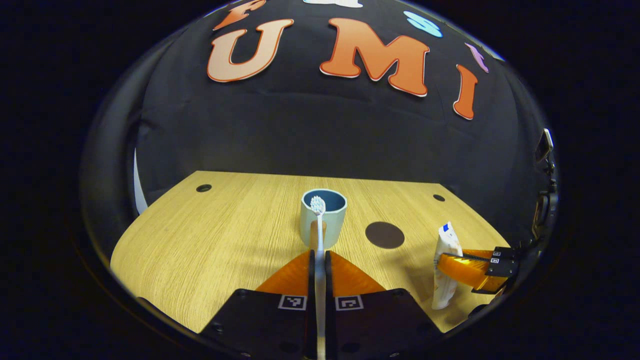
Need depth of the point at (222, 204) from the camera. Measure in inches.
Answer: 16.0
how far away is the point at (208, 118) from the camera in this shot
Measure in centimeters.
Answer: 45.0
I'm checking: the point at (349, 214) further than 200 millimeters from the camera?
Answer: yes
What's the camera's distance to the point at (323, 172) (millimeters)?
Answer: 600
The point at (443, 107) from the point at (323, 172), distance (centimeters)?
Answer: 59.0
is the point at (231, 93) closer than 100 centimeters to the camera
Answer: yes
